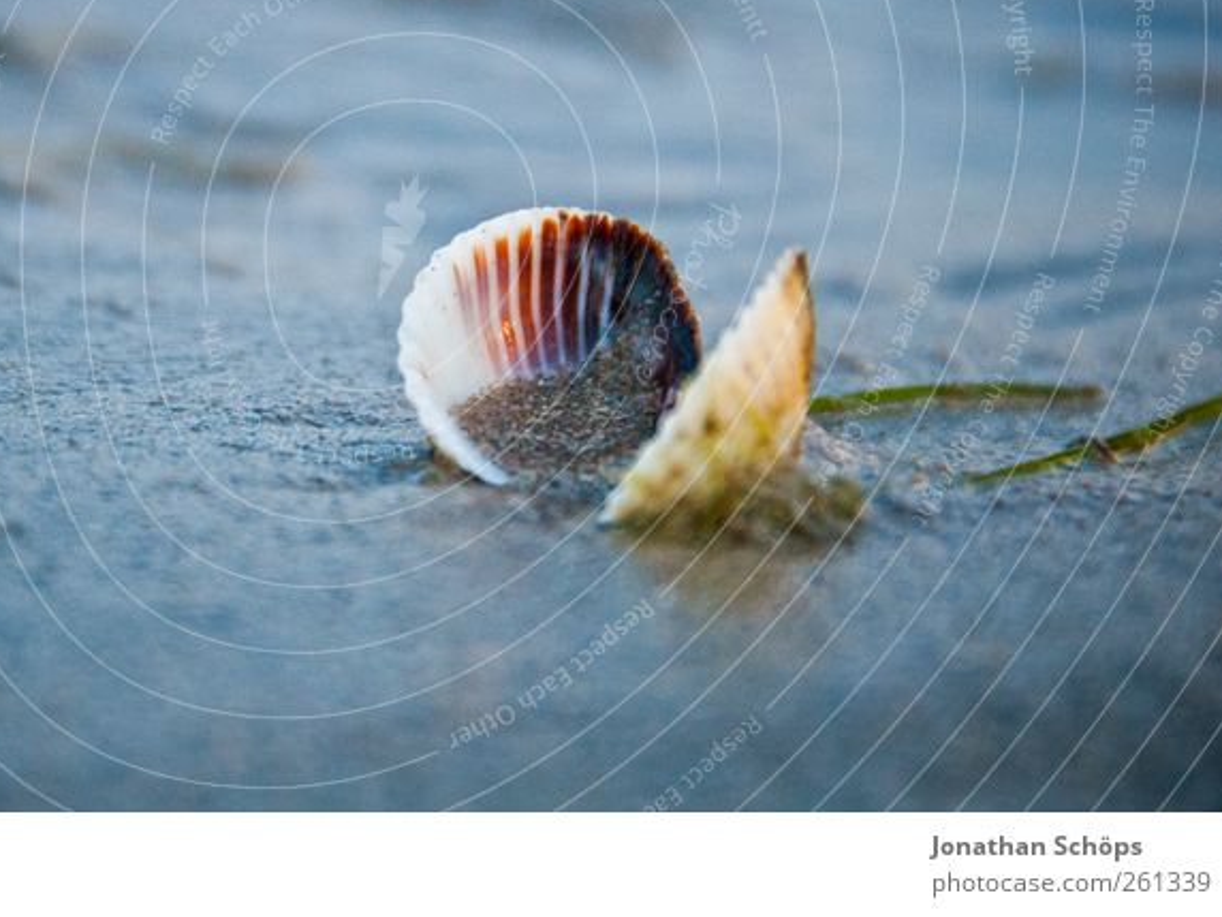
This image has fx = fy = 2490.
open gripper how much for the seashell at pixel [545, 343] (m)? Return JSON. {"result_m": 0.030}
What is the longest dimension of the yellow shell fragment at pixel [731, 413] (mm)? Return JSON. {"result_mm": 28}
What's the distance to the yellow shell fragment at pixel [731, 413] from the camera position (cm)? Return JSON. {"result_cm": 23.7}
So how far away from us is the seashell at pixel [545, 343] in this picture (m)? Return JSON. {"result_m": 0.256}
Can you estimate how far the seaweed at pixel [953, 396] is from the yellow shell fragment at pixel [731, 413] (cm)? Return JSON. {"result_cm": 4.3}
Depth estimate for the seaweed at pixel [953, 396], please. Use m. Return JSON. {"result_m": 0.270}
